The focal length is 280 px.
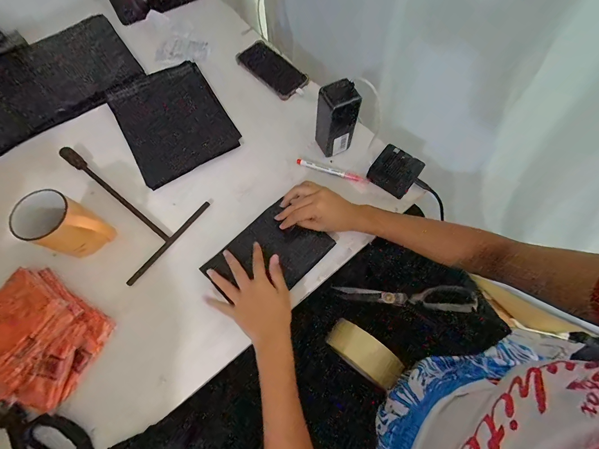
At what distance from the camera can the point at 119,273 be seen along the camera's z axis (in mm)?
449

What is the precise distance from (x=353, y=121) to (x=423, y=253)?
242 millimetres

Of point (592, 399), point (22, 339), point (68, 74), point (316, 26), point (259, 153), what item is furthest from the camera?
point (316, 26)

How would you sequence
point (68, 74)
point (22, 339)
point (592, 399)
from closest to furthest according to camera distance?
1. point (592, 399)
2. point (22, 339)
3. point (68, 74)

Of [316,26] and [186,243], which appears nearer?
[186,243]

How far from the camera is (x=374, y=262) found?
1.733 ft

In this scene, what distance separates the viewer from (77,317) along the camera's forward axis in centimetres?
40.5

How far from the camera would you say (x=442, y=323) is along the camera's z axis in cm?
46.7

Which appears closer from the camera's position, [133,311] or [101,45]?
[133,311]

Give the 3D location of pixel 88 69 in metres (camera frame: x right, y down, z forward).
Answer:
(-0.462, -0.340, 0.607)

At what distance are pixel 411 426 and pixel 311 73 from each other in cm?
90.9

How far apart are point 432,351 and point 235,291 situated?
35.5cm

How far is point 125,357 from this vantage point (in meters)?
0.406

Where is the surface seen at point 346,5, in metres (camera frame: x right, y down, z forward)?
(0.126, -0.585, 0.739)

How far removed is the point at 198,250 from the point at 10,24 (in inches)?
39.80

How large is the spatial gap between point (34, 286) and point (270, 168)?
412 mm

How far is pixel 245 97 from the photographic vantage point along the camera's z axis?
58.5 cm

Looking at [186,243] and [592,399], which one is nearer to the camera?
[592,399]

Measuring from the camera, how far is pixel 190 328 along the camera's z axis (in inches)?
16.85

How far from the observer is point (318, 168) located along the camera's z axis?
1.700ft

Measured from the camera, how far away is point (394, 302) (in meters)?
0.495

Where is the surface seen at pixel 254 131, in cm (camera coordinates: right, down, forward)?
(-9.2, -19.0, 56.2)

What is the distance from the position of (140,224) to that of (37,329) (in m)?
0.196
